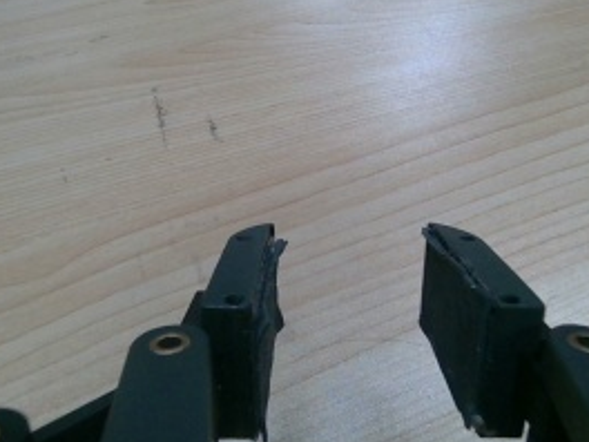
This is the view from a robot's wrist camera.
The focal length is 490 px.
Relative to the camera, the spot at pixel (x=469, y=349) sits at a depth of 80 millimeters.
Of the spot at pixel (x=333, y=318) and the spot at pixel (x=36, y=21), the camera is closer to the spot at pixel (x=333, y=318).
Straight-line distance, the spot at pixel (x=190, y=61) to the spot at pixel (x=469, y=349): 207 millimeters.
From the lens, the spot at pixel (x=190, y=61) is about 243 millimeters away.
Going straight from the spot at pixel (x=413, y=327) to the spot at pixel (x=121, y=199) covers 119 millimeters.
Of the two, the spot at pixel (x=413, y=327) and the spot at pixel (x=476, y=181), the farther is the spot at pixel (x=476, y=181).
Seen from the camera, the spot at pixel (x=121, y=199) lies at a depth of 190 millimeters.
